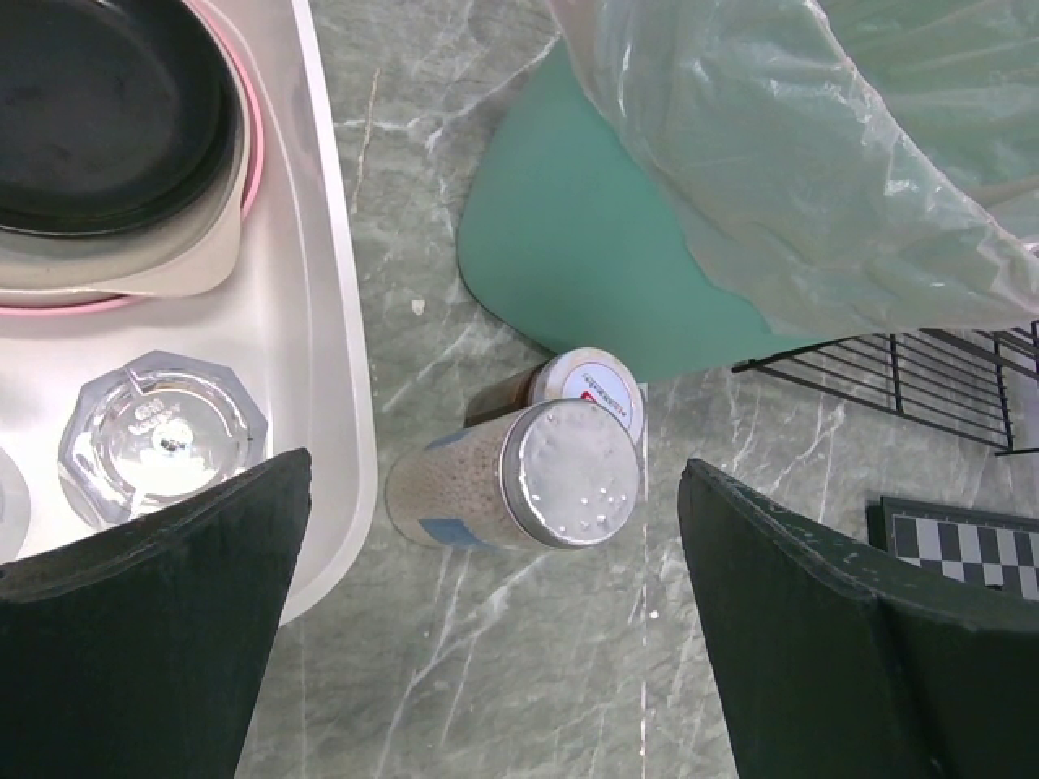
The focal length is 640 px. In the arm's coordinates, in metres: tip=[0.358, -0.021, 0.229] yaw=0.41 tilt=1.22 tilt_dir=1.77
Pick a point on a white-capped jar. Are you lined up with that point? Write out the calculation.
White-capped jar: pixel (543, 477)
Spot straight below the gripper: (335, 515)
Error right in the picture ~ 0.055 m
Error up in the picture ~ 0.010 m
Picture right, in the arm's axes = (cos(yaw), sin(yaw)) = (cos(0.41), sin(0.41)) = (0.917, 0.399)
Picture up, in the arm's axes = (-sin(yaw), cos(yaw)) = (-0.399, 0.917)
Move = error right * picture right + error up * picture up = 0.055 * (0.917, 0.399) + 0.010 * (-0.399, 0.917) = (0.046, 0.031) m
Target = tip + move = (0.358, -0.021) + (0.046, 0.031) = (0.404, 0.010) m
Distance to move = sqrt(0.046**2 + 0.031**2) = 0.055 m
Lined up (within 0.02 m)? 0.055 >= 0.02, so no
